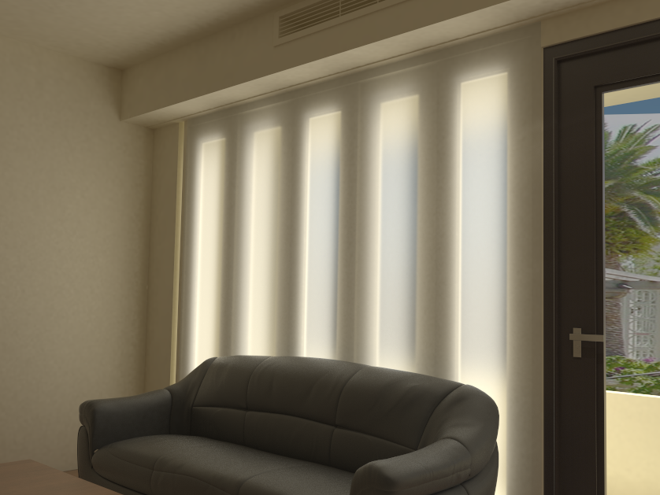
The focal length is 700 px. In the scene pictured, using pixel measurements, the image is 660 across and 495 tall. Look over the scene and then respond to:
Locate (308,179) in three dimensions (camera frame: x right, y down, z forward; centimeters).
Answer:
(-13, -42, 433)

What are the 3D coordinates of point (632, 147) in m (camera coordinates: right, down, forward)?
(1.33, -0.44, 3.08)

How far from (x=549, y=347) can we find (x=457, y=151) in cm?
109

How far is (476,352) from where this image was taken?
3444mm

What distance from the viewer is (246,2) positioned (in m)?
4.15

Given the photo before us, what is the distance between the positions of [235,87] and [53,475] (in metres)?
2.59

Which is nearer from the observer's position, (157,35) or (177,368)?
(157,35)

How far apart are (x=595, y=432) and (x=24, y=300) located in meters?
3.72

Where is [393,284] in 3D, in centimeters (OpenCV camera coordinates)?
(35, 20, 382)

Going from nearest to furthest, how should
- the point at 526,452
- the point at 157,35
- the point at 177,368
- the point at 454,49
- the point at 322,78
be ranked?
the point at 526,452 → the point at 454,49 → the point at 322,78 → the point at 157,35 → the point at 177,368

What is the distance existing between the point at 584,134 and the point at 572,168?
160mm

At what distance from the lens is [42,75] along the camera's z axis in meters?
4.94

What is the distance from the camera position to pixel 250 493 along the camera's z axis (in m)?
2.97

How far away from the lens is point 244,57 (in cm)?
440

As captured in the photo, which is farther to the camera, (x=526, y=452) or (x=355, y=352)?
(x=355, y=352)

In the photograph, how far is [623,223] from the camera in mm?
3080

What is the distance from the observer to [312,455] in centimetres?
352

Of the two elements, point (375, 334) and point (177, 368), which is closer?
point (375, 334)

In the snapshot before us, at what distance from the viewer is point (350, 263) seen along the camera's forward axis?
4044mm

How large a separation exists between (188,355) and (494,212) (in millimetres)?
2615

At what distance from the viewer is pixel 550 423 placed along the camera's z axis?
3.18m

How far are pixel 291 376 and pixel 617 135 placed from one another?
202 cm

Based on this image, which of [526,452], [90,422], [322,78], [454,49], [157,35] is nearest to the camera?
[526,452]
